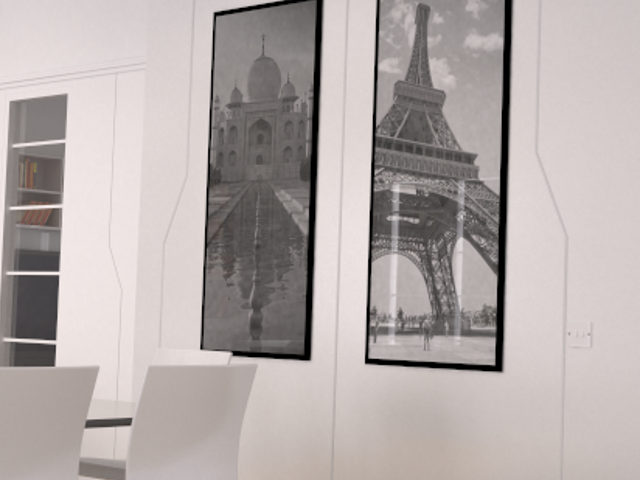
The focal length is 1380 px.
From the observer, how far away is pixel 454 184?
606 centimetres

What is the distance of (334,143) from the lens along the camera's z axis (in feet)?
21.7

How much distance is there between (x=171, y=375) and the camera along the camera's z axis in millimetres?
4477

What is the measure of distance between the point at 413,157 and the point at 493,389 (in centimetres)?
112

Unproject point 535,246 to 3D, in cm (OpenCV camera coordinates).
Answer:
(91, 3, 575)

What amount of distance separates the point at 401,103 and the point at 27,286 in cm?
331

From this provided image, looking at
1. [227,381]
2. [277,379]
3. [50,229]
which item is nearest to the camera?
[227,381]

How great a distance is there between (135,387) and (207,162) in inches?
51.0

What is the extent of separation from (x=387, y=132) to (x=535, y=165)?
0.84 metres

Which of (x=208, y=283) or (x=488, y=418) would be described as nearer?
(x=488, y=418)

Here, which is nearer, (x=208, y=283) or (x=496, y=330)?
(x=496, y=330)

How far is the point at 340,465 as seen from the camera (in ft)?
21.2

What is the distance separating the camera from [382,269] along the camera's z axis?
6.32 metres

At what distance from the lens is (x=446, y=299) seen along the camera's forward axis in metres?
6.05

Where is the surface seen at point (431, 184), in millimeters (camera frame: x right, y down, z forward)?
(498, -250, 6147)

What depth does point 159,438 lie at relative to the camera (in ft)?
14.8

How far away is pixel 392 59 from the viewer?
6355 millimetres

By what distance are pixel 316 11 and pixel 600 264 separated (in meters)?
2.07

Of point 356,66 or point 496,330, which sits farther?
point 356,66

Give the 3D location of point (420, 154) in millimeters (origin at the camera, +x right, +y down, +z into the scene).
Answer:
(453, -386, 6201)

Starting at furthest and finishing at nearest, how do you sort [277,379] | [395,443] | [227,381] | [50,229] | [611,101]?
1. [50,229]
2. [277,379]
3. [395,443]
4. [611,101]
5. [227,381]

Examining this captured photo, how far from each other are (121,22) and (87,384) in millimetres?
4185

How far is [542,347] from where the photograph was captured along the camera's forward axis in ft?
18.7
